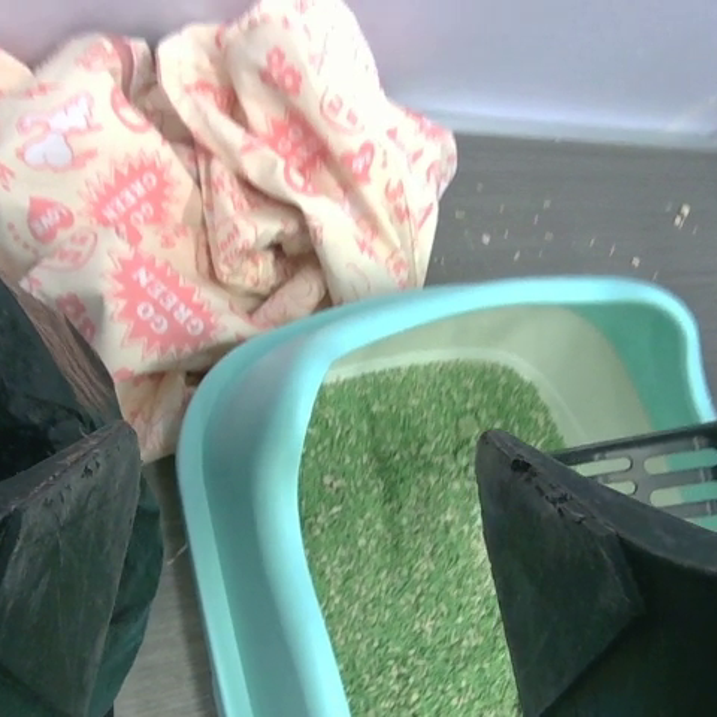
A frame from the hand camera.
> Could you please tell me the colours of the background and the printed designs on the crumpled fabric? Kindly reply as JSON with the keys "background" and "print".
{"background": "cream", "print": "pinkish red"}
> In the approach direction, what's the distance between the fingertips and the scoop located at (x=699, y=463) (mm)?
74
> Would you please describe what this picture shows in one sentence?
Dark gripper fingers are held over a teal tub with a green grass-like layer and a dark slotted object inside, beside a crumpled printed cloth on a grey surface.
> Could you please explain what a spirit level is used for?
A spirit level is used to check whether a surface is perfectly horizontal or vertical.
> sideways offset the scoop located at (x=699, y=463) vs gripper
Measure in mm. Count right as positive.
+182
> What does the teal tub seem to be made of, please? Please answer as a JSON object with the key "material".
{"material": "plastic"}
